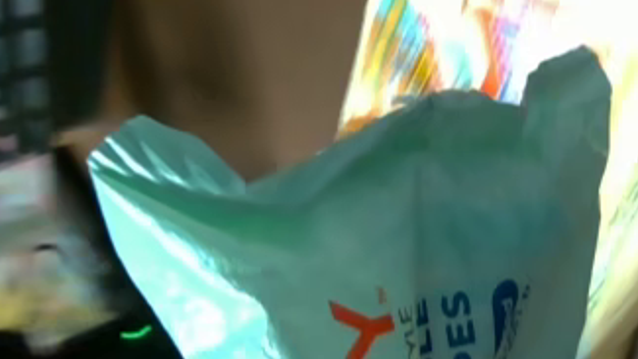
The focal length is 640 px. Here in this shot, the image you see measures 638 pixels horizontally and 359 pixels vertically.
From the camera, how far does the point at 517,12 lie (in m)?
0.154

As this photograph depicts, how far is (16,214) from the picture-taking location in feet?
3.686

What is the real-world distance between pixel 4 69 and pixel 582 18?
358mm

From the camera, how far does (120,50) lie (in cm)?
43.4

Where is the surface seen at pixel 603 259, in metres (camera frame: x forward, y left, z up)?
(0.155, -0.072, -0.020)

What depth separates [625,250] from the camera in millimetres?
152

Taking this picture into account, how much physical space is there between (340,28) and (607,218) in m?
0.143

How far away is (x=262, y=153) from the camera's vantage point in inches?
13.14

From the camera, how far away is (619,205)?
0.147 m

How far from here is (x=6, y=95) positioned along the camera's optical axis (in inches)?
16.29

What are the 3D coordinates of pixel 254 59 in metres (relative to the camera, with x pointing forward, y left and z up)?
(0.313, 0.030, 0.057)

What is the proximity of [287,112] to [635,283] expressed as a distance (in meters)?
0.185

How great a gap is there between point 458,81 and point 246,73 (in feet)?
0.544

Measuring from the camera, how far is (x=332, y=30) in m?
0.263
